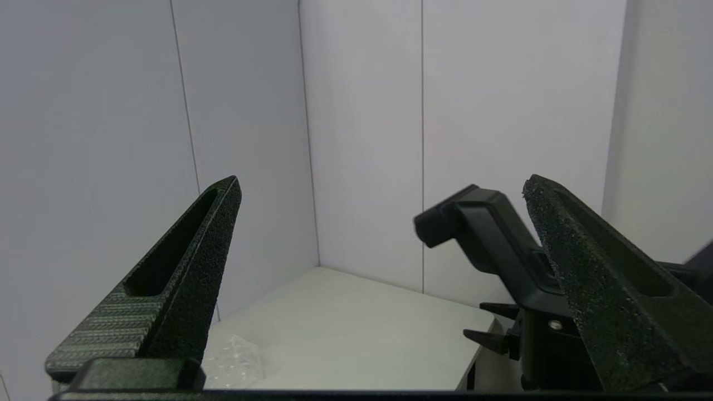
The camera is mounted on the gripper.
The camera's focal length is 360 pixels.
Prompt: How far away from the viewer does the spot at (286, 280) sit?
a: 69 inches
b: 43 inches
c: 111 inches
d: 26 inches
Response: b

Prompt: So how far is the spot at (283, 40) from the spot at (18, 227)?
a: 28 inches
b: 41 inches
Response: a

Prompt: Camera distance of the spot at (273, 52)?
a: 206 inches
b: 116 inches
c: 65 inches
d: 37 inches
Response: d

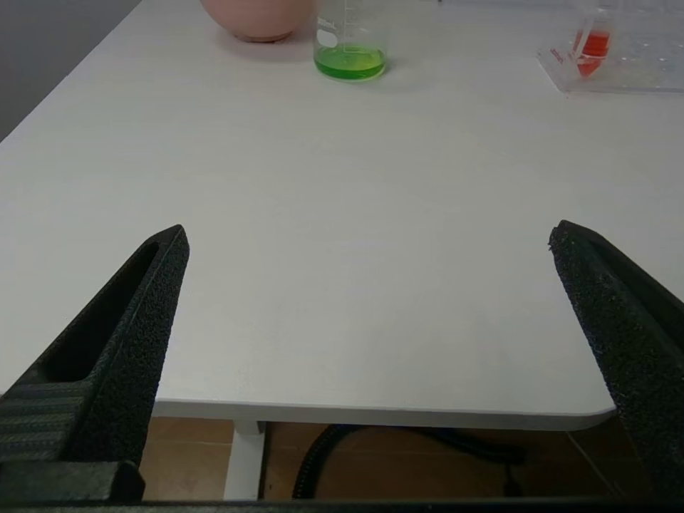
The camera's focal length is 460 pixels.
Prompt: How far away from the viewer does the spot at (205, 308) sit?
a: 23 inches
b: 10 inches
c: 50 inches
d: 5 inches
Response: b

Prompt: So how far is the spot at (205, 308) from the spot at (552, 150)?
a: 12 inches
b: 54 inches
c: 25 inches
d: 113 inches
Response: a

Prompt: Camera distance of the spot at (552, 150)?
a: 15 inches
b: 7 inches
Response: a

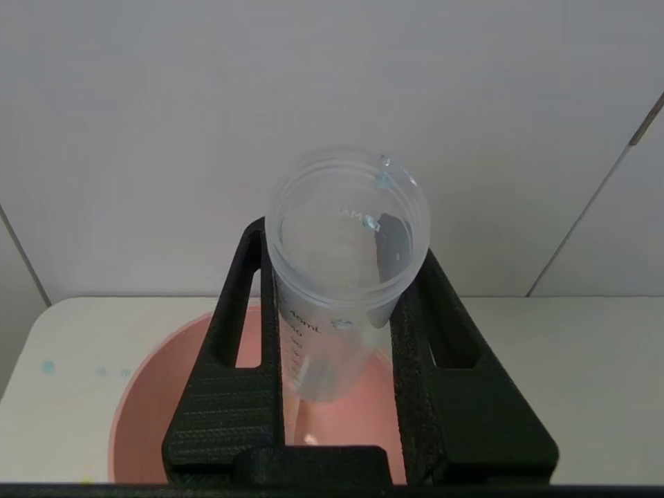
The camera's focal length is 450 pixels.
Prompt: How far away from the viewer does the spot at (487, 407) sit?
a: 6 inches
b: 4 inches
c: 3 inches
d: 2 inches
Response: c

Prompt: So how far is the spot at (291, 58) from the spot at (428, 157)?
a: 3 inches
b: 4 inches
Response: b

Prompt: Camera distance of the spot at (434, 137)?
a: 24 inches
b: 11 inches
c: 52 inches
Response: b

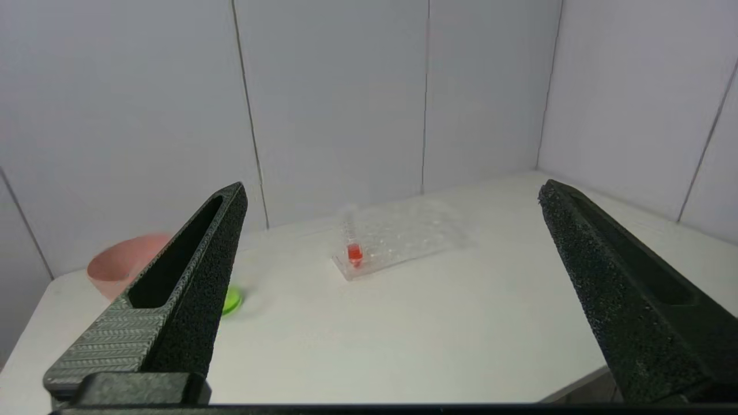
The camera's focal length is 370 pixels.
Prompt: How far away from the viewer does the spot at (206, 165) sit?
a: 19 inches
b: 28 inches
Response: b

Prompt: So how far is the spot at (471, 255) from the spot at (302, 310)?
a: 7 inches
b: 13 inches
Response: b

Prompt: Camera distance of the spot at (359, 88)?
a: 18 inches
b: 31 inches
Response: b

